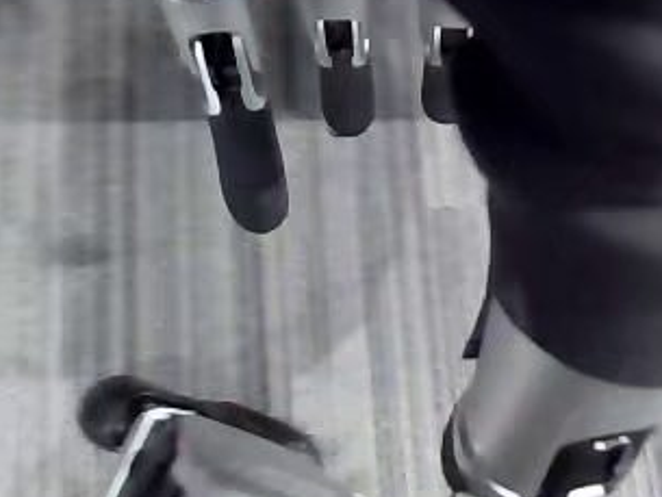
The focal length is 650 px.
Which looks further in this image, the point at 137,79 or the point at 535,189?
the point at 137,79

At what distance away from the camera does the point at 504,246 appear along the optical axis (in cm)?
12.1

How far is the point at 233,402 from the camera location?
0.62m

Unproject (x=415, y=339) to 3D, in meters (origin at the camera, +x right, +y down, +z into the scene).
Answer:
(0.084, 0.089, 0.643)

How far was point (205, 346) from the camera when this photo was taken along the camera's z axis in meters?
0.62

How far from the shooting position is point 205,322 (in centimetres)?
62.6

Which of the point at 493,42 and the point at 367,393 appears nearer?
the point at 493,42

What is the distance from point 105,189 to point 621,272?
57.3 cm

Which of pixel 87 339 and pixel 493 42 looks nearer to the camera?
pixel 493 42

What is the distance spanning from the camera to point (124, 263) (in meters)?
0.62

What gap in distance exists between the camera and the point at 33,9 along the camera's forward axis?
64.1 cm

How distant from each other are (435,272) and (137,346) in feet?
0.92

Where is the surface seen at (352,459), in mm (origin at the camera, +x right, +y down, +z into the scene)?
(23, 194, 626)

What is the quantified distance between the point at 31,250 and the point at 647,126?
1.986ft

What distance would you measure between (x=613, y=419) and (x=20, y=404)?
554mm

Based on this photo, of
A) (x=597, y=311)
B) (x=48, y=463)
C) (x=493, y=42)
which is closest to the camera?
(x=493, y=42)

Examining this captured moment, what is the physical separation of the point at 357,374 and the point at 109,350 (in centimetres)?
21.9

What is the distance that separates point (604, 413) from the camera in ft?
0.57

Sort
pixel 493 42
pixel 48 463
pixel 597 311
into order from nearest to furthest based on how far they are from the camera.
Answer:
pixel 493 42, pixel 597 311, pixel 48 463

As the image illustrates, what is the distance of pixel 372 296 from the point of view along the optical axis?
0.64 metres

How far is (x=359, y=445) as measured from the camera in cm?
62.8

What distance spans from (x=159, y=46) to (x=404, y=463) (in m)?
0.46

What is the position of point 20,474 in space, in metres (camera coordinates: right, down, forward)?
(-0.253, 0.185, 0.607)
